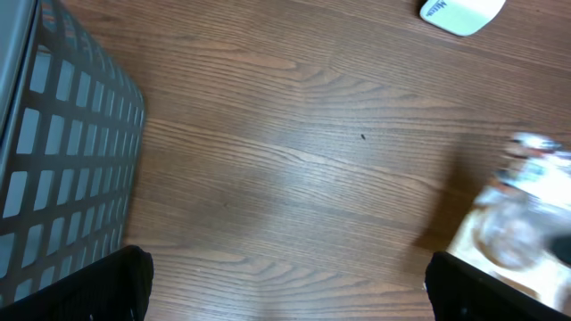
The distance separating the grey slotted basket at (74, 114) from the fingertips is 20.5 cm.
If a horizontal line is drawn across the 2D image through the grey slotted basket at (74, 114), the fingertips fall below it.
